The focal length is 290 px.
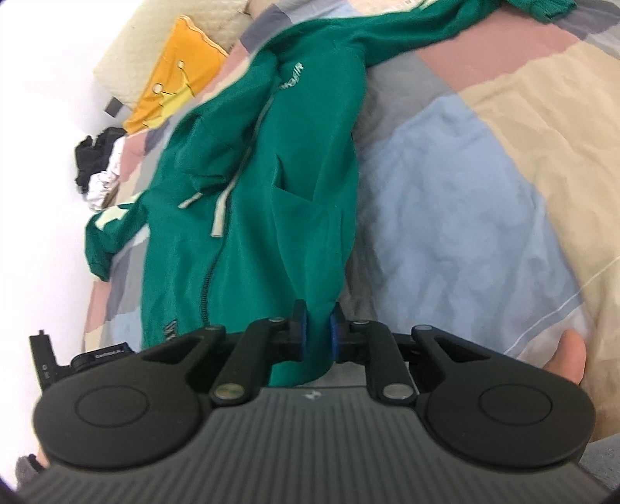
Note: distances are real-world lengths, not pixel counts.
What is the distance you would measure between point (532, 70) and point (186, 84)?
1.08 m

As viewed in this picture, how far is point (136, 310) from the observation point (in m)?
0.47

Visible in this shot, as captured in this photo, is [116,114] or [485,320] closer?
[485,320]

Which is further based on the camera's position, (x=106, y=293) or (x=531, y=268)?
(x=106, y=293)

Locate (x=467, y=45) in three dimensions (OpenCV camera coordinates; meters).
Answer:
(0.214, -0.274, 0.292)

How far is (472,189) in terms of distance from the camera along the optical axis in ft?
0.69

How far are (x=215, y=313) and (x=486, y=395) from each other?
0.30 m

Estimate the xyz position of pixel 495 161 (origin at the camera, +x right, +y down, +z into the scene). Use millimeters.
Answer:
(155, -69, 205)

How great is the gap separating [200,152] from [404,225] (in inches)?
12.29

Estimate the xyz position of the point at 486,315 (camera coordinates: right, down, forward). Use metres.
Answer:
(0.117, 0.051, 0.166)

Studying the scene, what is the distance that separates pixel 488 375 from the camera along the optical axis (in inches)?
2.17

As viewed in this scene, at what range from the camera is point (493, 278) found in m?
0.17

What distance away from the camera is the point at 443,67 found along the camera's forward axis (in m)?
0.30

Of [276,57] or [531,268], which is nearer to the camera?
[531,268]

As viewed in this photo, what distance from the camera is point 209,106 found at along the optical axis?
21.62 inches

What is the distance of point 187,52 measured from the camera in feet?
2.81

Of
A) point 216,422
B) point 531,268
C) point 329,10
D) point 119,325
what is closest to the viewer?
point 216,422

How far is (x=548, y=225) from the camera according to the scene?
0.496 feet

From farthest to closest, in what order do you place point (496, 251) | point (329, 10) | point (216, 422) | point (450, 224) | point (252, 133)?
1. point (329, 10)
2. point (252, 133)
3. point (450, 224)
4. point (496, 251)
5. point (216, 422)

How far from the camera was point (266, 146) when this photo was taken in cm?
35.5

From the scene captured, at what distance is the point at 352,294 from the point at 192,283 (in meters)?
0.23

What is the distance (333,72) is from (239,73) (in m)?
0.48

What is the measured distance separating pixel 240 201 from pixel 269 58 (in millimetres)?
341
